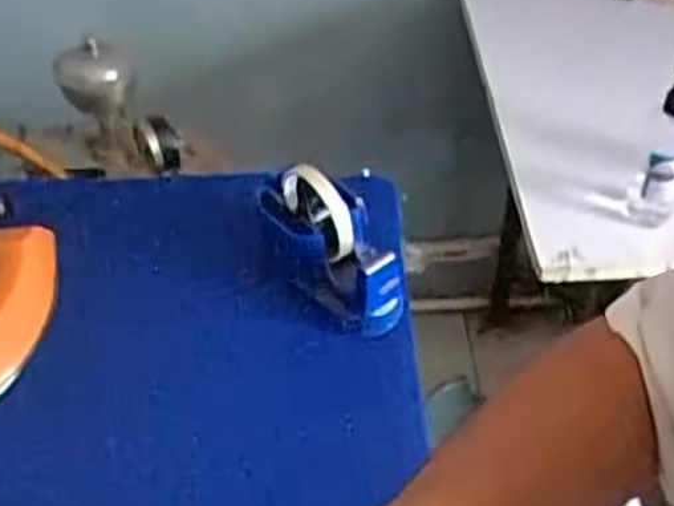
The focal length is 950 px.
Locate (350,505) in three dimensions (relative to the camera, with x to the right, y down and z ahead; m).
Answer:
(0.013, 0.231, 0.871)

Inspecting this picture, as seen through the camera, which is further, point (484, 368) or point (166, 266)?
point (484, 368)

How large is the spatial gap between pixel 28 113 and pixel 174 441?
1.628 feet

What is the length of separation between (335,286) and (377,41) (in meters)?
0.702

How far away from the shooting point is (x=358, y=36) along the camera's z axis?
4.517ft

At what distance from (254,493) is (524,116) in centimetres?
63.6

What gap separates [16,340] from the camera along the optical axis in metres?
0.802

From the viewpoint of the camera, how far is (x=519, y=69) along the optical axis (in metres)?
1.248

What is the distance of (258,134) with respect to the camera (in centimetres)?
150.9

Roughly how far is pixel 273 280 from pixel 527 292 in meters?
1.133

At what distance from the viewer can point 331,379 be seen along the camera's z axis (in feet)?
2.658

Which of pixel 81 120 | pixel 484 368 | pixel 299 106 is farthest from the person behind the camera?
pixel 484 368

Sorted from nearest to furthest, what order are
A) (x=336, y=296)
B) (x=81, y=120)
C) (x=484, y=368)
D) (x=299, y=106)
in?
(x=336, y=296) < (x=81, y=120) < (x=299, y=106) < (x=484, y=368)

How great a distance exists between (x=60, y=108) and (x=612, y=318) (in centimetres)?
83.4

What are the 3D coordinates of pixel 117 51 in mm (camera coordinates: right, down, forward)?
(-272, -250, 1171)

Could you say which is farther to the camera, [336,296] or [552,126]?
[552,126]

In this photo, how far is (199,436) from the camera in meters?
0.823

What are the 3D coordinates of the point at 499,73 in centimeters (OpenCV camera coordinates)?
(21.3, -23.4, 123.6)

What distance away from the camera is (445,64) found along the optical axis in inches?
61.07

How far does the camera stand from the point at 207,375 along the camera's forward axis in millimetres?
815

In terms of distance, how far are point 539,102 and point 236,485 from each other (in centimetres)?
67.1

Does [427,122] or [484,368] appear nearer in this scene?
[427,122]

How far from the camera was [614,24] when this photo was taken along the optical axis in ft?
4.187
